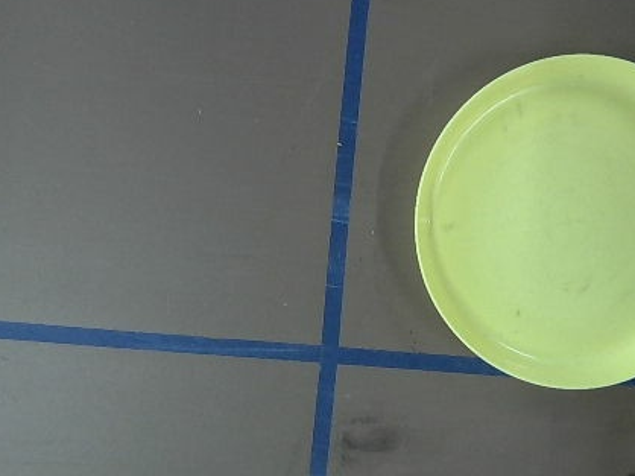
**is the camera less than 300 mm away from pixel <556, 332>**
No

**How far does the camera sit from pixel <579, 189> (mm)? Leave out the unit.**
392

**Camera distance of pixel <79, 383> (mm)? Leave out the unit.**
402

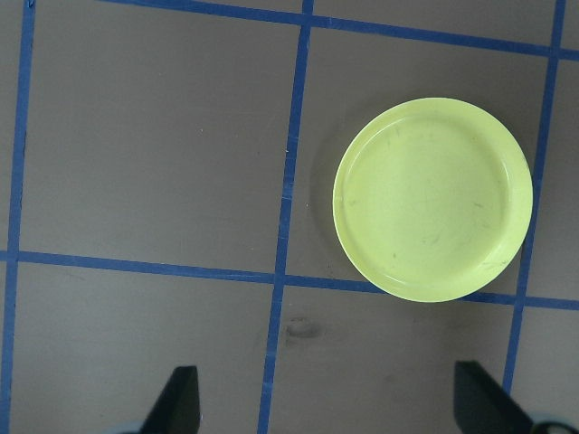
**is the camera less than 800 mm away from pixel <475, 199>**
Yes

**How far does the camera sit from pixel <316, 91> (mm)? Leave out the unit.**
379

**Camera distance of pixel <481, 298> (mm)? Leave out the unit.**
405

